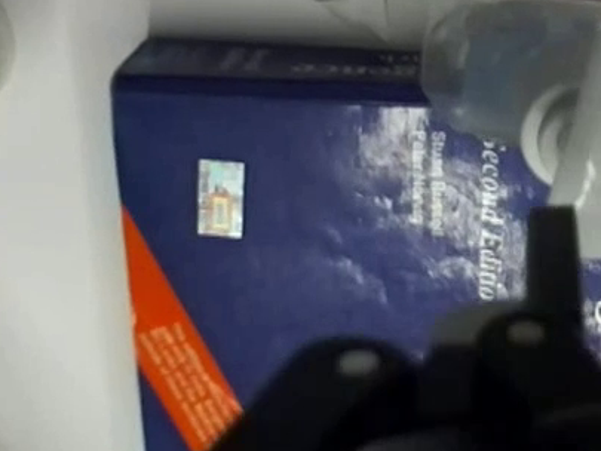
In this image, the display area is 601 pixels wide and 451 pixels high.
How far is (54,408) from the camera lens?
43.8cm

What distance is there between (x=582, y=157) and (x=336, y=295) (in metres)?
0.171

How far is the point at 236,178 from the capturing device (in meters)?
0.338

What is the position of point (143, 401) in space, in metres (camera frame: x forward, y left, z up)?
(0.376, 0.048, -0.056)

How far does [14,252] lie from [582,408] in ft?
1.100

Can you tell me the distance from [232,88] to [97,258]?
4.25 inches

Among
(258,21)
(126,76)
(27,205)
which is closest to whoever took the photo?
(126,76)

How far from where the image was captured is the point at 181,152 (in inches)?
13.29

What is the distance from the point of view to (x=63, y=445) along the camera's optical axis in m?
0.445

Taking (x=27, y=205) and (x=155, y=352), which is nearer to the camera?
(x=155, y=352)

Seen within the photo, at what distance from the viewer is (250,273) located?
0.351 m

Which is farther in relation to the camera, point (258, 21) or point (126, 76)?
point (258, 21)

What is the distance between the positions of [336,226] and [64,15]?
0.114 metres

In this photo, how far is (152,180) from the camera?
34.3cm

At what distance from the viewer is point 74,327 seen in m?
0.423

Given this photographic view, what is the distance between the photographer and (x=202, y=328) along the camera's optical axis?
0.361 metres

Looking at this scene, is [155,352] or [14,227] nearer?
[155,352]

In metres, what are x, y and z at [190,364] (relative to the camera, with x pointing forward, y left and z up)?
(0.368, 0.033, -0.044)

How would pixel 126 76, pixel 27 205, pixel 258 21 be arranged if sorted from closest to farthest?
pixel 126 76
pixel 258 21
pixel 27 205

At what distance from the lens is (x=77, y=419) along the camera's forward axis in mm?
439

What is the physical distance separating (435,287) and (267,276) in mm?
52

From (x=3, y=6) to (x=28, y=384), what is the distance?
0.468ft

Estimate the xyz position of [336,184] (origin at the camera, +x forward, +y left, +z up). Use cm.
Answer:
(33.4, -1.1, 1.2)
